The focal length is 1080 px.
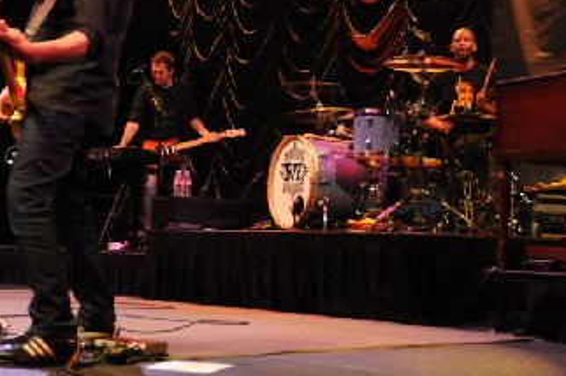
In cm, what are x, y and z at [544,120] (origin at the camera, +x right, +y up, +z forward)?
(144, 37, 596)

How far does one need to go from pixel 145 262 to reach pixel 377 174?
2.05 m

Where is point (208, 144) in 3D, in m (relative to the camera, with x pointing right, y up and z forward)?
(-0.79, 0.46, 11.38)

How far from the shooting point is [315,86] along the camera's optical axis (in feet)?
32.5

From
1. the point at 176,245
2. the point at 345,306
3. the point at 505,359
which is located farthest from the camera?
the point at 176,245

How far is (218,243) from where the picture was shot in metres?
8.23

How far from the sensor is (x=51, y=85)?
13.3ft

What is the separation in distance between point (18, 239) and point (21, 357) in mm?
436

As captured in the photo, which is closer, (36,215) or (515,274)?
(36,215)

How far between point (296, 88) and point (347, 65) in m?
0.58

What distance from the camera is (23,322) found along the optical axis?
233 inches

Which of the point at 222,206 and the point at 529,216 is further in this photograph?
the point at 222,206

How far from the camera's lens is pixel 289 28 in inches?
425

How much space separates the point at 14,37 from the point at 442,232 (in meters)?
4.26

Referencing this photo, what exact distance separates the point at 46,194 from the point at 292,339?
1.84 meters

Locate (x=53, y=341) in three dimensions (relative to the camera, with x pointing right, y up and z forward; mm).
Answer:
(-851, -570, 4002)

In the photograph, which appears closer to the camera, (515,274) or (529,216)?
(515,274)

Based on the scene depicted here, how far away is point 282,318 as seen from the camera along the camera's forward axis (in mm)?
6953

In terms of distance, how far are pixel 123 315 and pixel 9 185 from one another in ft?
8.95

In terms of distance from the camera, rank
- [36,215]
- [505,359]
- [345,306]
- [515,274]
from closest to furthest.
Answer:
[36,215]
[505,359]
[515,274]
[345,306]

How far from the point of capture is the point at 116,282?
9.28 metres

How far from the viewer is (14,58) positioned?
3.94 meters

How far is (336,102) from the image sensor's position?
10424 millimetres
